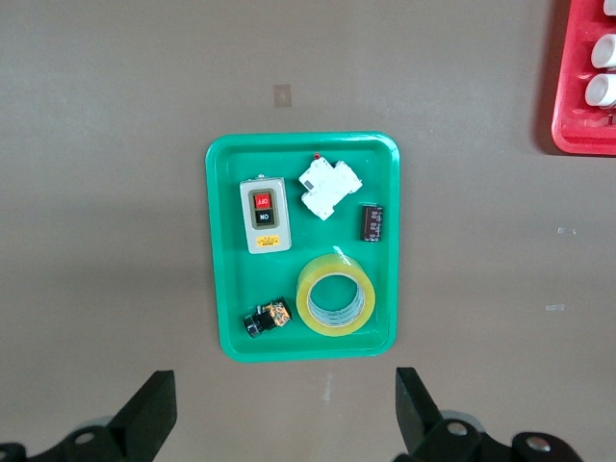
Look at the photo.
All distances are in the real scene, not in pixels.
| spatial distance point <272, 310> to point <474, 301> | 31.6cm |
| the tray near <300, 138> to point <250, 29> dist | 15.6cm |
| viewer distance to the tray near <300, 138> | 50.2cm |
| point <250, 29> or point <123, 383> farther away | Point <123, 383> |
| point <362, 267> z-depth | 56.3cm |
| measured depth of point <272, 310> | 54.2cm |
